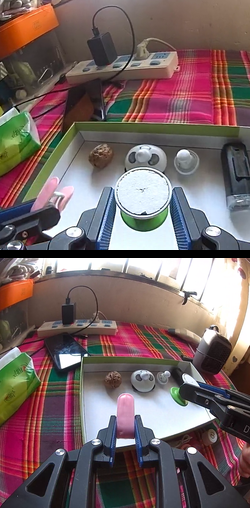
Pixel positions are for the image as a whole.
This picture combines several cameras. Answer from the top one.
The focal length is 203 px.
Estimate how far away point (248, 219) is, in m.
0.15
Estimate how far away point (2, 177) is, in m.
0.28
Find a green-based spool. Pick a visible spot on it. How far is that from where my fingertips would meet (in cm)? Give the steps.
Where the fingertips would meet: at (142, 198), depth ≈ 12.9 cm
Green-based spool: at (143, 201), depth ≈ 11.1 cm
Ahead = object depth - fingertip depth = 11.1 - 12.9 = -1.8 cm
Right of the fingertips ≈ 0.1 cm
Down from the fingertips ≈ -0.3 cm
Distance = √(ahead² + right² + down²) = √((-1.8)² + 0.1² + (-0.3)²) = 1.8 cm
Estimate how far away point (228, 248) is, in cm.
6.5
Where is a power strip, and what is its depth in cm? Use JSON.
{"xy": [128, 71], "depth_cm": 37.4}
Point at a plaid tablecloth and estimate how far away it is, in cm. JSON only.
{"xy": [208, 85], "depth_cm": 31.4}
